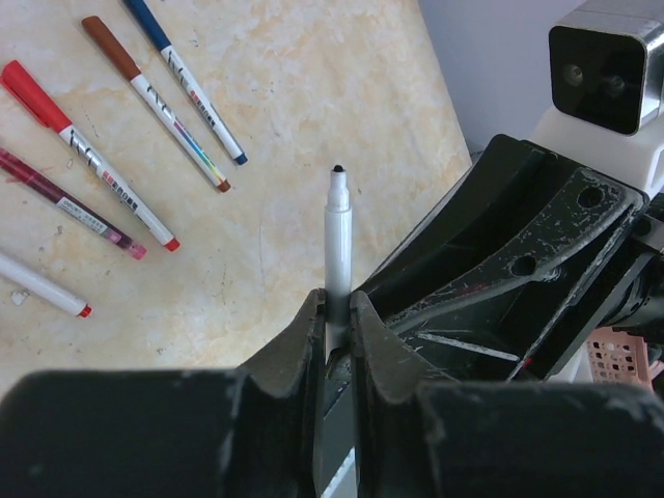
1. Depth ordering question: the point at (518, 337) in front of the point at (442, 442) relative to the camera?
No.
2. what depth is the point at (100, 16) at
Around 27.1 cm.
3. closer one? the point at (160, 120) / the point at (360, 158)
The point at (160, 120).
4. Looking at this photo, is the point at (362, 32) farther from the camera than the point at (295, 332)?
Yes.
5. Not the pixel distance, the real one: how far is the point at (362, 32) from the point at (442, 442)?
Around 52.2 cm.
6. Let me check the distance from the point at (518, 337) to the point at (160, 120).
Around 27.4 cm.
